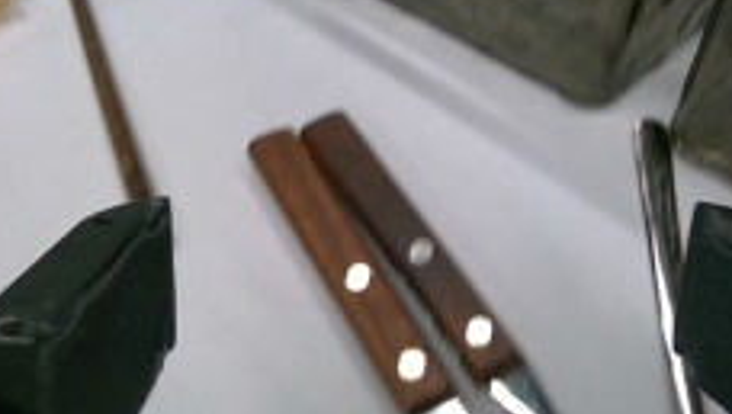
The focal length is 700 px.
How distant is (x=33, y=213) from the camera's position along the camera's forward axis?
208 mm

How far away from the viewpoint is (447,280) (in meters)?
0.172

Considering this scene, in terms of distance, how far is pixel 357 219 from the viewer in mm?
192

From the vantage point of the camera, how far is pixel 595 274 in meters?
0.180

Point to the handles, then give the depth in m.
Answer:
(354, 274), 0.175 m

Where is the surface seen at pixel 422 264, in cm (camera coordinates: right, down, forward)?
(1.4, 1.4, 17.5)

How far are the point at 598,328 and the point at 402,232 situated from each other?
0.175 ft

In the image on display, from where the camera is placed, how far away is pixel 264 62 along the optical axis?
249 mm

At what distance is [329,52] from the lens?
0.250 meters

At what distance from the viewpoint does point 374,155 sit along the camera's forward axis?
0.656 feet

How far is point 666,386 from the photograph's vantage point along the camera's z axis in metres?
0.160

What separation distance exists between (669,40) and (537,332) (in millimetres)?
116

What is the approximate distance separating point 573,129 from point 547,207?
0.034m

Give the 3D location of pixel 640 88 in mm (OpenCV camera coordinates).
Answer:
(89, -39, 226)

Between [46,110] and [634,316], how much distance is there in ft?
0.654

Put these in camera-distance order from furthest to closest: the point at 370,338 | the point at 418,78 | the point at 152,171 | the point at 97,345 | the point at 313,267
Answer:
the point at 418,78 → the point at 152,171 → the point at 313,267 → the point at 370,338 → the point at 97,345

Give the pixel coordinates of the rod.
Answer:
(669, 284)

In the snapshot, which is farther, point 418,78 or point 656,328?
point 418,78

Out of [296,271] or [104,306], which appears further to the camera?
[296,271]
